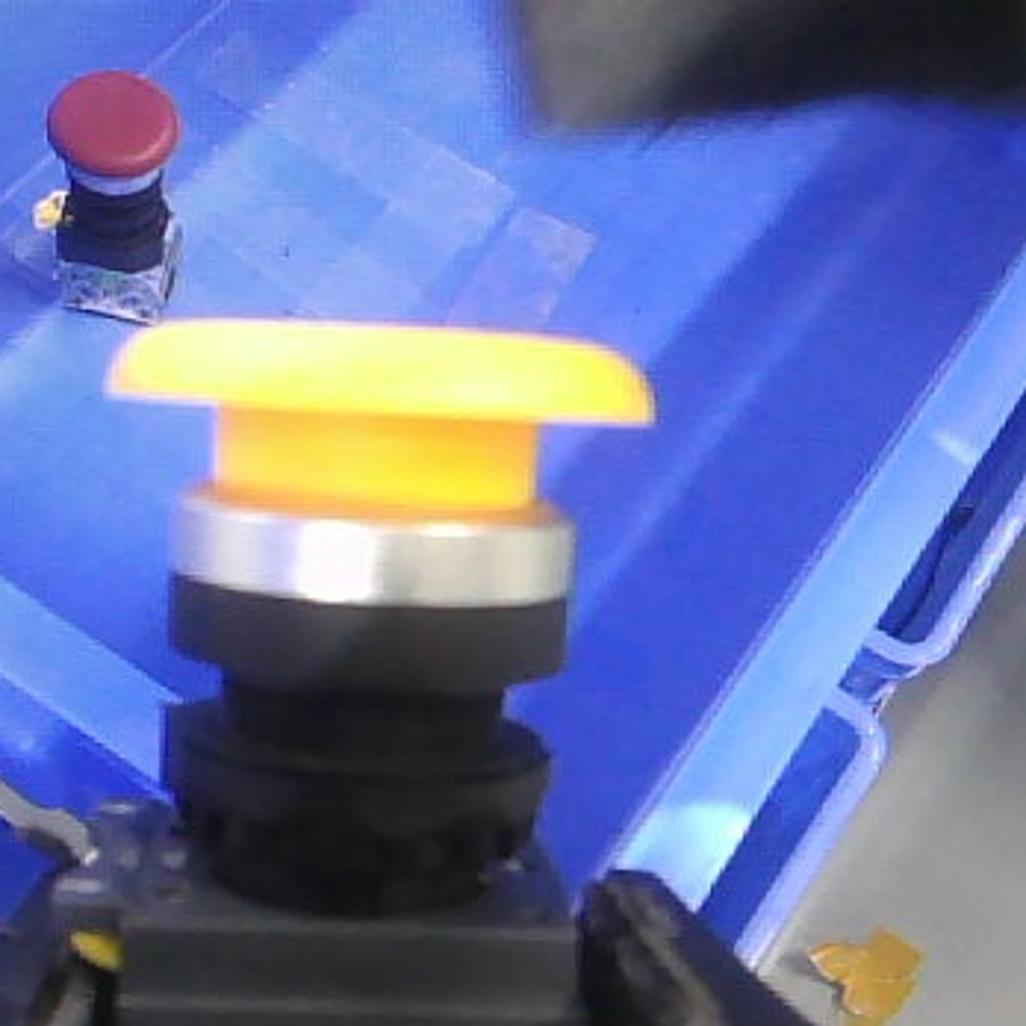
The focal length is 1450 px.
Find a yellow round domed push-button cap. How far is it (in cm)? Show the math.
Location: (358, 420)
Endpoints: (375, 517), (385, 326)
Apparent size = √((385 − 375)² + (517 − 326)²) = 191 px
True size ≈ 1.3 cm
Depth = focal length × true size / apparent size = 1450 × 1.3 / 191 = 9.9 cm
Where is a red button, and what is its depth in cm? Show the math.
Location: (110, 119)
Endpoints: (48, 125), (178, 125)
Apparent size = 178 − 48 = 130 px
True size ≈ 3.7 cm
Depth = focal length × true size / apparent size = 1450 × 3.7 / 130 = 41.3 cm
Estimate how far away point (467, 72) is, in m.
0.55
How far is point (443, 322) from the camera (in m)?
0.50
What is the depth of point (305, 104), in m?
0.53
